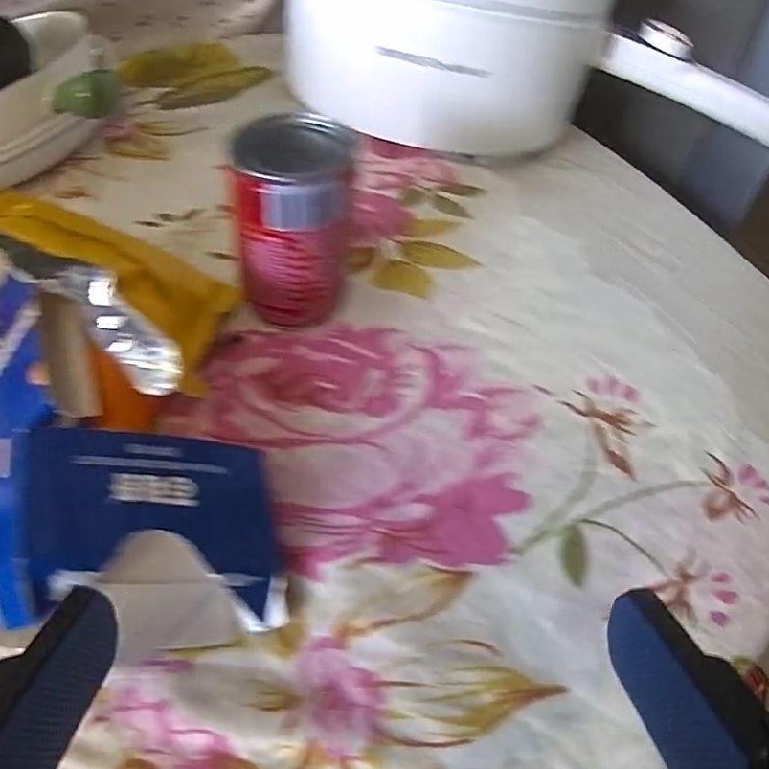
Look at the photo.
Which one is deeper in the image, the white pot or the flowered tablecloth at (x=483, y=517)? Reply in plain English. Farther: the white pot
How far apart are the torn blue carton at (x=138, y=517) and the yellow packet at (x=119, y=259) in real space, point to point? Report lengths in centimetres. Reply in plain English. roughly 10.5 centimetres
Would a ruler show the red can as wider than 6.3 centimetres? no
